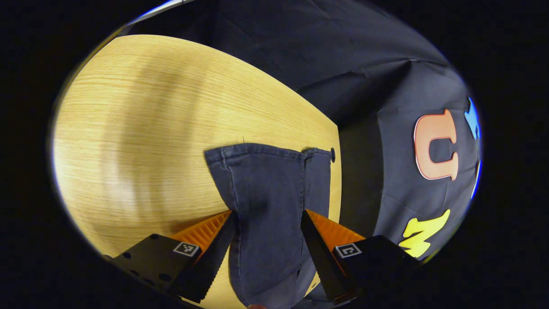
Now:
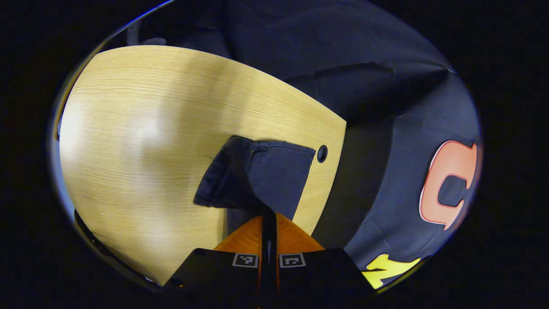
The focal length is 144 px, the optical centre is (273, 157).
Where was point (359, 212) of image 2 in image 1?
[375, 193]
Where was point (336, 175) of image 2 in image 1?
[342, 171]
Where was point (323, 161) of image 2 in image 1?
[335, 161]
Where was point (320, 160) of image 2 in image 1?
[333, 160]
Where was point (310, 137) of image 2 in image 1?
[325, 141]
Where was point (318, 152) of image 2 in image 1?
[331, 154]
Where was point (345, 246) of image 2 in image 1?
[375, 225]
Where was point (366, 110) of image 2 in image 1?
[351, 113]
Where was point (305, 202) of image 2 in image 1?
[331, 199]
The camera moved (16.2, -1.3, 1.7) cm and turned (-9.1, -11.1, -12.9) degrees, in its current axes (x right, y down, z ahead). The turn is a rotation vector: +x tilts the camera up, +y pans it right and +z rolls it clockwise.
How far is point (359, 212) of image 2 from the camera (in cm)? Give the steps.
Same point in image 1: (375, 193)
Lens distortion: too large to triangulate
Depth ~ 36.6 cm
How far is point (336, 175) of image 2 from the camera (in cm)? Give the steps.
Same point in image 1: (342, 171)
Lens distortion: too large to triangulate
Depth ~ 51.5 cm
